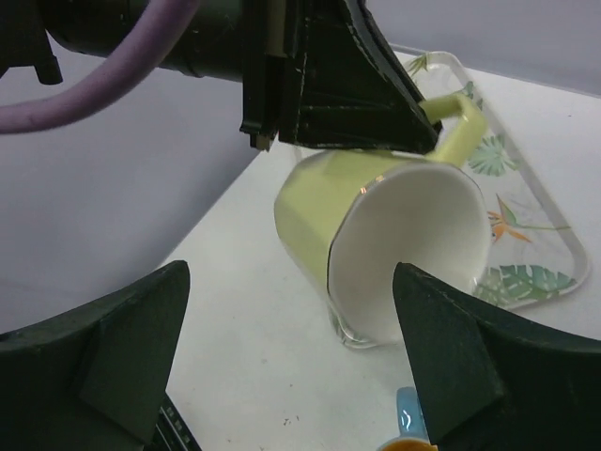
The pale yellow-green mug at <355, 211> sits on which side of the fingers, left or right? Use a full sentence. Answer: To bring the tool in line with the pale yellow-green mug at <355, 211>, nudge it right.
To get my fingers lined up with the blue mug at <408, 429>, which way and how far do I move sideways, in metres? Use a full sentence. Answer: Seen from the wrist camera, the blue mug at <408, 429> is offset from the fingertips by 0.096 metres to the right.
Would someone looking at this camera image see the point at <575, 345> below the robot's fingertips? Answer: Yes.
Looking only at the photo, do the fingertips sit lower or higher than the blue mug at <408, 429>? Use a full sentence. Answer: The fingertips are higher in the photo.
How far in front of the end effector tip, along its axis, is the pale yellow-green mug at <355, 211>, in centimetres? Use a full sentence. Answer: The axial distance from the jaws to the pale yellow-green mug at <355, 211> is 2.0 centimetres.
